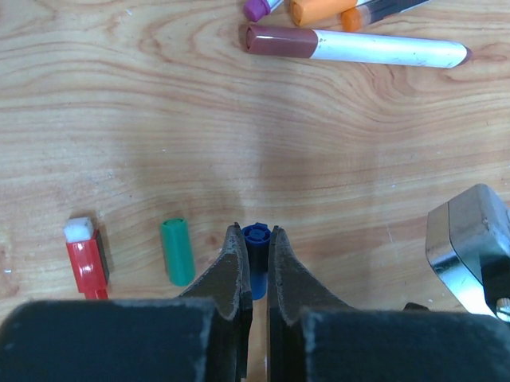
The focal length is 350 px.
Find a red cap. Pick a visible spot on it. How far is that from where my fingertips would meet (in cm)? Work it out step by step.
Where the fingertips would meet: at (261, 234), depth ~ 14.9 cm
Red cap: at (87, 263), depth ~ 14.3 cm
Ahead = object depth - fingertip depth = 14.3 - 14.9 = -0.6 cm
Right of the fingertips ~ -7.3 cm
Down from the fingertips ~ 1.1 cm
Distance = sqrt(ahead**2 + right**2 + down**2) = sqrt((-0.6)**2 + (-7.3)**2 + 1.1**2) = 7.4 cm
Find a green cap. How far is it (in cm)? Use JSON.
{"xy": [177, 251], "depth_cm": 15.8}
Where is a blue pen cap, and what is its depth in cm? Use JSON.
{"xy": [256, 237], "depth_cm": 12.8}
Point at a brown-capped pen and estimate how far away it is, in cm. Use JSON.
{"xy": [355, 47], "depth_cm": 16.1}
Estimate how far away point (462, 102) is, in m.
0.201
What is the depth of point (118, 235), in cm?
15.7
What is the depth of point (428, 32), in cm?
18.3
